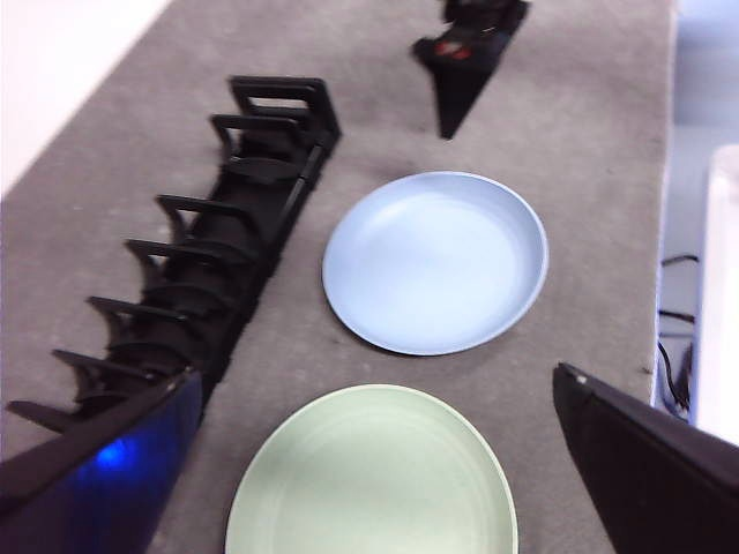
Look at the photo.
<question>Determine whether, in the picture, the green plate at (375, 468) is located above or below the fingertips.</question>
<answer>below</answer>
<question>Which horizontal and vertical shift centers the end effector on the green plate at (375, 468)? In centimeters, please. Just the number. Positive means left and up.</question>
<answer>0.2, -20.2</answer>
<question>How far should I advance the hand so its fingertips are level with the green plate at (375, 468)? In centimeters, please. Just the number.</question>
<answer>20.7</answer>
